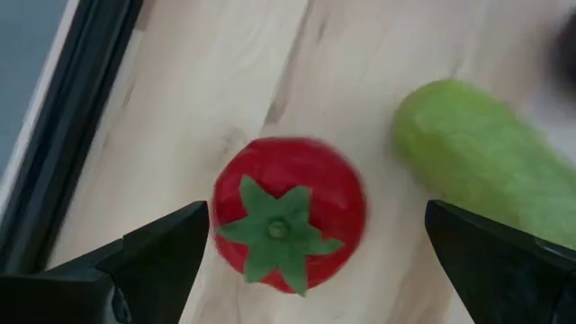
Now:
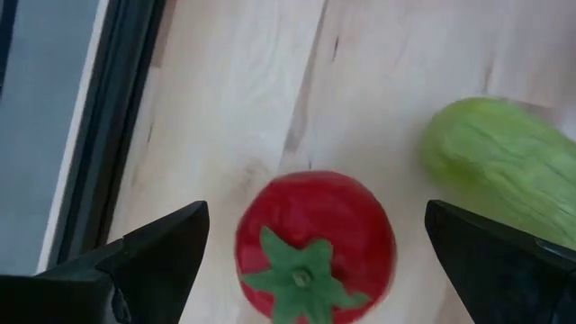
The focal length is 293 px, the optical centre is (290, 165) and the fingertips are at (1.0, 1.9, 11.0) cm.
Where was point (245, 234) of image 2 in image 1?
[224, 187]
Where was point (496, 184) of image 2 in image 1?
[459, 154]
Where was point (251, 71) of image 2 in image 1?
[237, 45]
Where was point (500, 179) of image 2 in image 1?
[463, 150]
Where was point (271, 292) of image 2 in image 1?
[245, 244]
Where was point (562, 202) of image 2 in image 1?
[516, 172]
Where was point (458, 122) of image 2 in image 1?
[431, 99]
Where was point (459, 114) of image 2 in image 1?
[431, 91]
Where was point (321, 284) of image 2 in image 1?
[297, 234]
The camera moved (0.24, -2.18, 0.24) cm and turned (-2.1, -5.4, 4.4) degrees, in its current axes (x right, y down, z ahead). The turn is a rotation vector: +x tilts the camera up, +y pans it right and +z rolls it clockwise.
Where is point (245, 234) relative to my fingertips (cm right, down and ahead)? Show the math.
In image 1: (224, 187)
Lens distortion: small
Corrected for the turn = (224, 187) rotated by (2.1, 5.4, -4.4) degrees = (254, 180)
Disparity in y = 180 - 234 = -54 px
Pixels from centre = 180 - 165 = 15 px
Depth = (focal length * move down - pixels from centre * move ahead) / disparity = (293 * (-2.18) - 15 * 0.24) / (-54) = (-638.74 - 3.6) / (-54) = -642.34 / (-54) = 11.9 cm
Right of the camera = (x - centre x) * depth / focal length = (245 - 290) * 11.9 / 293 = -1.8 cm
Down from the camera = (y - centre y) * depth / focal length = (234 - 165) * 11.9 / 293 = 2.8 cm
From the fingertips = (right, down, depth) - fingertips = (-1.8, 2.8, 11.9) - (1.0, 1.9, 11.0) = (-2.8, 0.9, 0.9) cm
Would the fingertips close on that exact spot? maybe
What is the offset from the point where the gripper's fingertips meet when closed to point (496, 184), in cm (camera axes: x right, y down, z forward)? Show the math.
In image 1: (459, 154)
Lens distortion: small
Corrected for the turn = (459, 154) rotated by (2.1, 5.4, -4.4) degrees = (497, 127)
Disparity in y = 127 - 184 = -57 px
Pixels from centre = 127 - 165 = -38 px
Depth = (focal length * move down - pixels from centre * move ahead) / disparity = (293 * (-2.18) - (-38) * 0.24) / (-57) = (-638.74 - (-9.12)) / (-57) = -629.62 / (-57) = 11.0 cm
Right of the camera = (x - centre x) * depth / focal length = (496 - 290) * 11.0 / 293 = 7.7 cm
Down from the camera = (y - centre y) * depth / focal length = (184 - 165) * 11.0 / 293 = 0.7 cm
From the fingertips = (right, down, depth) - fingertips = (7.7, 0.7, 11.0) - (1.0, 1.9, 11.0) = (6.7, -1.2, 0.0) cm
Would the fingertips close on that exact spot? no
